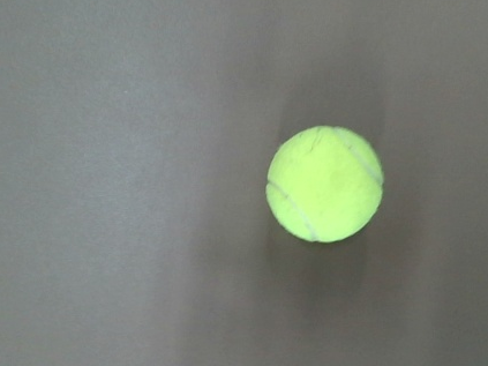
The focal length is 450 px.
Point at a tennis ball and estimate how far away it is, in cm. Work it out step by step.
Position in the image: (323, 178)
Opposite edges: (267, 184), (382, 184)
Apparent size = 382 − 267 = 115 px
Real size ≈ 6.4 cm
Distance = focal length × real size ÷ apparent size = 450 × 6.4 ÷ 115 = 25.0 cm
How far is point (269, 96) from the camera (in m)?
0.279
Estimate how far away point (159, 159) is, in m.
0.276
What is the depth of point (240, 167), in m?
0.281
